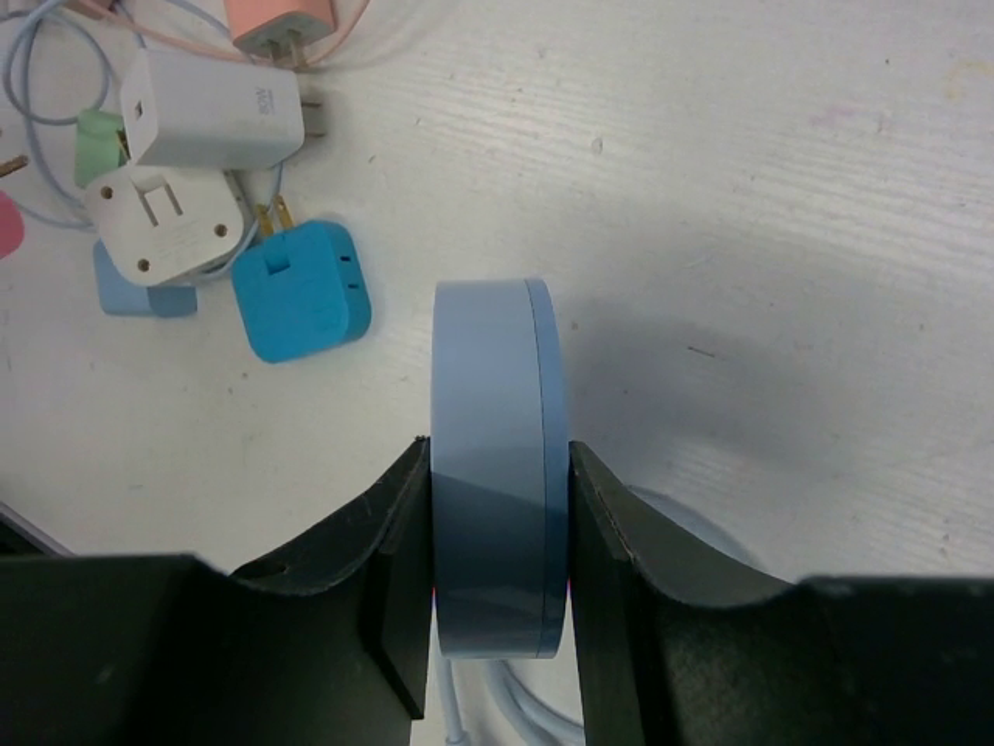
With the wrist camera held in place, toward which side should the white charger at pixel (198, 112) be moved to centre it horizontally in the image? Answer: right
Which direction on screen, down or up, brings the white charger at pixel (198, 112) to the small blue charger at pixel (302, 296)? Answer: down
Would the white charger at pixel (198, 112) be narrow enough for fingers opened to 20mm? (Y/N) Answer: N
